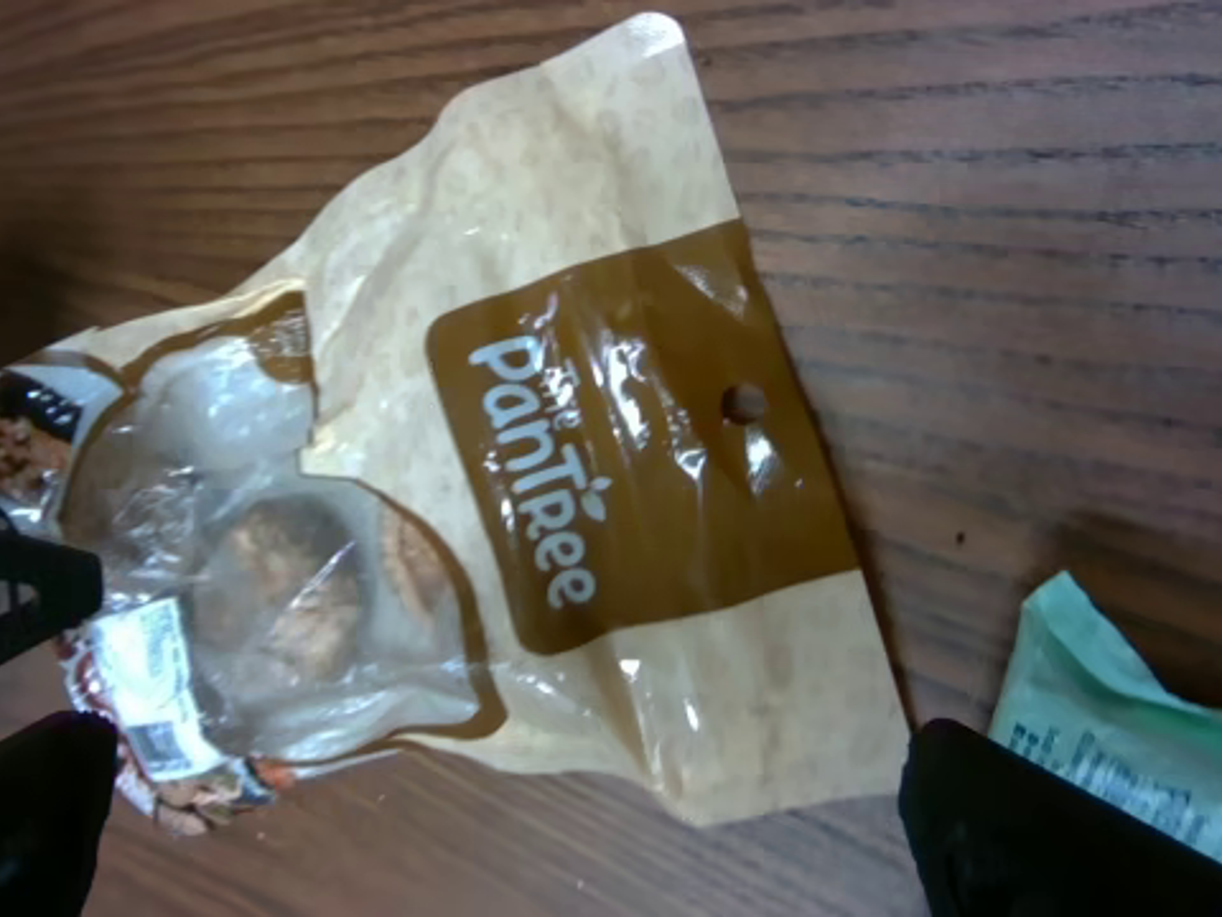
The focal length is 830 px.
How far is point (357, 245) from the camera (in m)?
0.19
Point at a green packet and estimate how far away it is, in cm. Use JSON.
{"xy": [1200, 767], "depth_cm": 11.4}
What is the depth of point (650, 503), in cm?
16.4
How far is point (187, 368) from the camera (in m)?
0.21
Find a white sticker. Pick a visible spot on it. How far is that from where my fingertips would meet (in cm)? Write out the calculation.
Where the fingertips would meet: pixel (510, 758), depth ≈ 9.5 cm
White sticker: pixel (138, 640), depth ≈ 22.4 cm
Forward = object depth - fingertip depth = 22.4 - 9.5 = 12.9 cm
Right of the fingertips ≈ -10.1 cm
Down from the fingertips ≈ 1.6 cm
Total distance = √(forward² + right² + down²) = √(12.9² + (-10.1)² + 1.6²) = 16.5 cm
